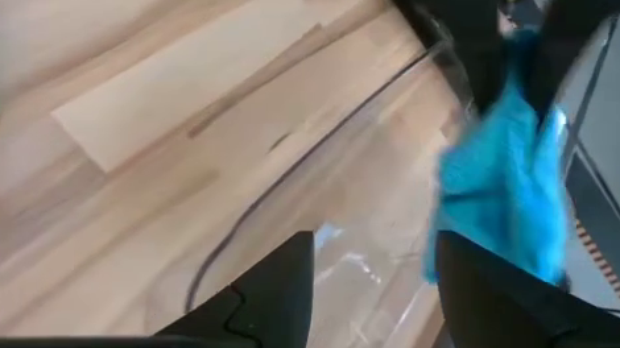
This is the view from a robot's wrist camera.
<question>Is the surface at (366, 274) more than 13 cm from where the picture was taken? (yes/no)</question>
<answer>yes</answer>
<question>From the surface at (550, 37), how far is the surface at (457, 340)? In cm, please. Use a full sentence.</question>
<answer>The segment joining the surface at (550, 37) and the surface at (457, 340) has a length of 11.4 cm.</answer>
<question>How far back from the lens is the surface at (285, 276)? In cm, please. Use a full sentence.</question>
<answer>The camera is separated from the surface at (285, 276) by 7.9 cm.</answer>
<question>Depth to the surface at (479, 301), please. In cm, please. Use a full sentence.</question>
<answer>Along the camera's viewing axis, the surface at (479, 301) is 8.0 cm out.</answer>
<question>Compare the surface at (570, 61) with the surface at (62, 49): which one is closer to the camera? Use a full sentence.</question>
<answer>Measured from the camera, the closer of the surface at (570, 61) and the surface at (62, 49) is the surface at (570, 61).</answer>
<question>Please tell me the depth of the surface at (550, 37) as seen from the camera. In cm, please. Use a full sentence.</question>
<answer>The camera sees the surface at (550, 37) at a depth of 14.6 cm.</answer>
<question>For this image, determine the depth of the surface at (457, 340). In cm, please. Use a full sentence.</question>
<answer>Measured from the camera, the surface at (457, 340) is 9.2 cm away.</answer>
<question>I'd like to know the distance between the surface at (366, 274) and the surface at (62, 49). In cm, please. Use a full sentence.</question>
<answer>The distance of the surface at (366, 274) from the surface at (62, 49) is about 24.1 cm.</answer>
